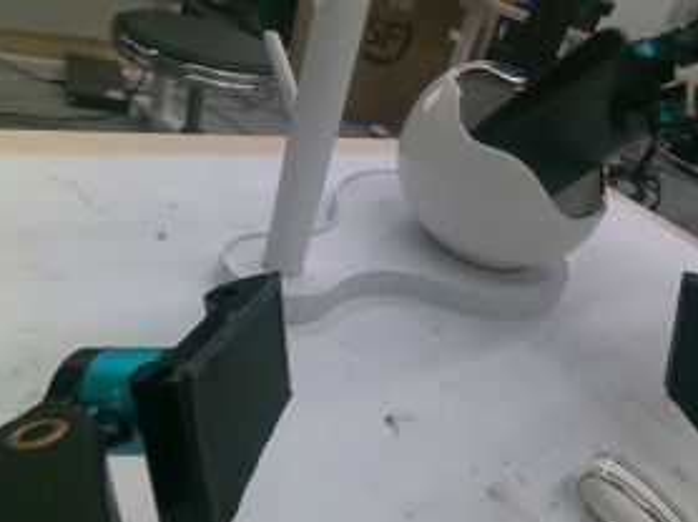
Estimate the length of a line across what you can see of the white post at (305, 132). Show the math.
Actual span ≈ 2.0 cm
Edges: (289, 128), (335, 140)
Apparent span = √((335 - 289)² + (140 - 128)²) = 48 px
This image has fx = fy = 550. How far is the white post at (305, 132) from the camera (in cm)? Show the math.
Distance = focal length · actual span / apparent span = 550 · 2.0 / 48 = 22.9 cm
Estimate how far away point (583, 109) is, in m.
0.304
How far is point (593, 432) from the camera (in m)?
0.266
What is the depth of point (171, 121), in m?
1.793
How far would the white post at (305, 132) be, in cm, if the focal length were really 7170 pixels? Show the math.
Distance = focal length · actual span / apparent span = 7170 · 2.0 / 48 = 298.8 cm
